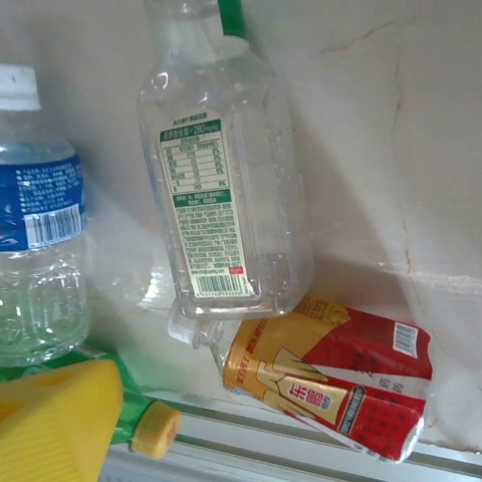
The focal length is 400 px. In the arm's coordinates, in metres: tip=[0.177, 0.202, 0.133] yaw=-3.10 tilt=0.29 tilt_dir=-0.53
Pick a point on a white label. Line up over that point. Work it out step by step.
White label: pixel (193, 146)
Where the gripper would land: (361, 238)
Error right in the picture ≈ -0.057 m
Error up in the picture ≈ 0.049 m
Picture right, in the arm's axes = (cos(yaw), sin(yaw)) = (cos(-3.10), sin(-3.10)) = (-0.999, -0.042)
Picture up, in the arm's axes = (-sin(yaw), cos(yaw)) = (0.042, -0.999)
Move = error right × picture right + error up × picture up = -0.057 × (-0.999, -0.042) + 0.049 × (0.042, -0.999) = (0.059, -0.047) m
Target = tip + move = (0.177, 0.202) + (0.059, -0.047) = (0.236, 0.155) m
Distance to move = √(0.059² + (-0.047)²) = 0.075 m
Lined up to begin with (within 0.02 m)? 0.075 ≥ 0.02, so no
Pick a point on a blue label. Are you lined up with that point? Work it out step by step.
Blue label: pixel (32, 201)
Where the gripper would land: (361, 238)
Error right in the picture ≈ -0.155 m
Error up in the picture ≈ 0.020 m
Picture right, in the arm's axes = (cos(yaw), sin(yaw)) = (cos(-3.10), sin(-3.10)) = (-0.999, -0.042)
Picture up, in the arm's axes = (-sin(yaw), cos(yaw)) = (0.042, -0.999)
Move = error right × picture right + error up × picture up = -0.155 × (-0.999, -0.042) + 0.020 × (0.042, -0.999) = (0.156, -0.013) m
Target = tip + move = (0.177, 0.202) + (0.156, -0.013) = (0.333, 0.189) m
Distance to move = √(0.156² + (-0.013)²) = 0.157 m
Lined up (within 0.02 m)? 0.157 ≥ 0.02, so no
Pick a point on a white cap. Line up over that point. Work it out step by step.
White cap: pixel (9, 89)
Where the gripper would land: (361, 238)
Error right in the picture ≈ -0.171 m
Error up in the picture ≈ 0.072 m
Picture right, in the arm's axes = (cos(yaw), sin(yaw)) = (cos(-3.10), sin(-3.10)) = (-0.999, -0.042)
Picture up, in the arm's axes = (-sin(yaw), cos(yaw)) = (0.042, -0.999)
Move = error right × picture right + error up × picture up = -0.171 × (-0.999, -0.042) + 0.072 × (0.042, -0.999) = (0.174, -0.065) m
Target = tip + move = (0.177, 0.202) + (0.174, -0.065) = (0.351, 0.137) m
Distance to move = √(0.174² + (-0.065)²) = 0.186 m
Lined up to begin with (within 0.02 m)? 0.186 ≥ 0.02, so no
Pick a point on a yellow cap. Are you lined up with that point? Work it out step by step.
Yellow cap: pixel (157, 429)
Where the gripper would land: (361, 238)
Error right in the picture ≈ -0.113 m
Error up in the picture ≈ -0.121 m
Picture right, in the arm's axes = (cos(yaw), sin(yaw)) = (cos(-3.10), sin(-3.10)) = (-0.999, -0.042)
Picture up, in the arm's axes = (-sin(yaw), cos(yaw)) = (0.042, -0.999)
Move = error right × picture right + error up × picture up = -0.113 × (-0.999, -0.042) + (-0.121) × (0.042, -0.999) = (0.108, 0.126) m
Target = tip + move = (0.177, 0.202) + (0.108, 0.126) = (0.285, 0.328) m
Distance to move = √(0.108² + 0.126²) = 0.166 m
Lined up (within 0.02 m)? 0.166 ≥ 0.02, so no
